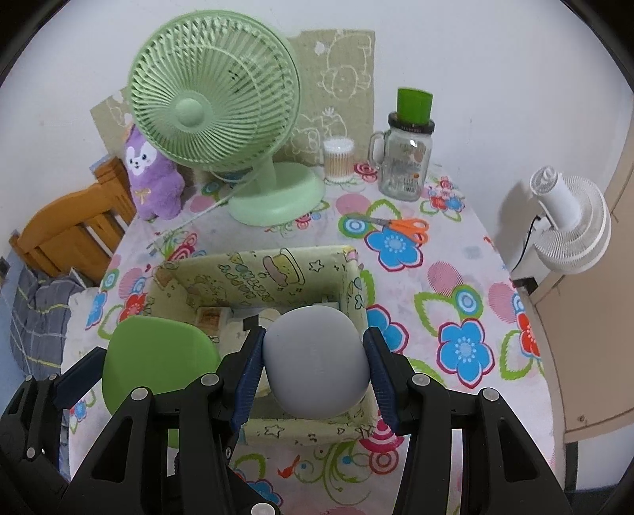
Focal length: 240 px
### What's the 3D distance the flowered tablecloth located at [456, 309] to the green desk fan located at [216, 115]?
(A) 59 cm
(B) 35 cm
(B)

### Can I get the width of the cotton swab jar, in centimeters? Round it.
5 cm.

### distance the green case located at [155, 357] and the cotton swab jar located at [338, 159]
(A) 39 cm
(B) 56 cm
(A)

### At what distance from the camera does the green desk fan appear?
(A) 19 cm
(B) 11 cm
(A)

